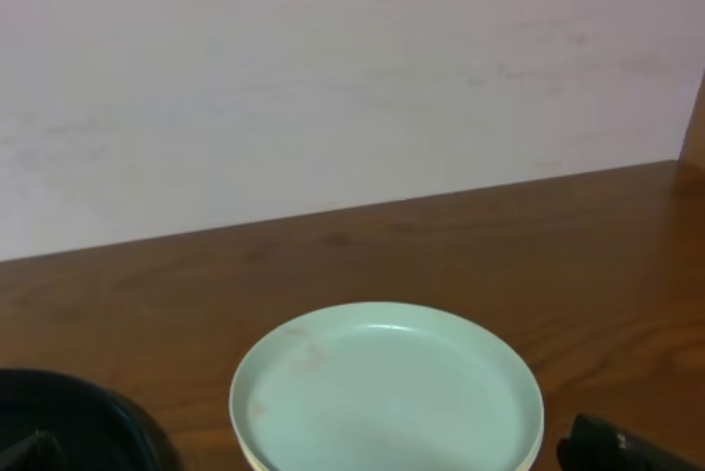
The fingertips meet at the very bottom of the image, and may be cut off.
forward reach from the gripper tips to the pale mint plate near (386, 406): 19.7 cm.
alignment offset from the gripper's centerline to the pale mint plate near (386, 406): Right: 5.6 cm; down: 14.3 cm.
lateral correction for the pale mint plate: Right.
